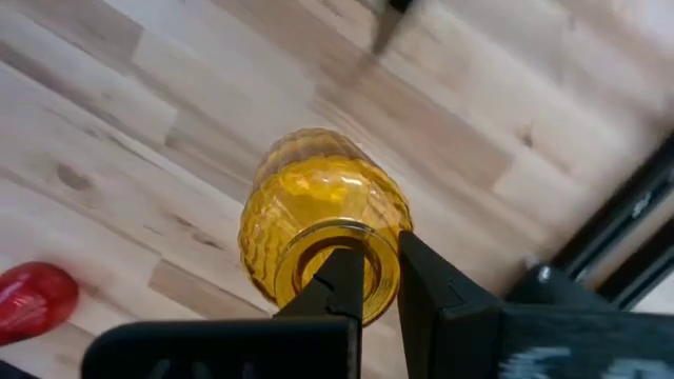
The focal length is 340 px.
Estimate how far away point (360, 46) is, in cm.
26.2
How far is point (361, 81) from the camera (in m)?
0.270
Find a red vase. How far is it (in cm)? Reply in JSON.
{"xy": [38, 287], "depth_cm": 30.6}
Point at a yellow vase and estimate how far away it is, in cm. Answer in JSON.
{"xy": [326, 203], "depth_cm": 10.3}
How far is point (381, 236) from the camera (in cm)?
9.8
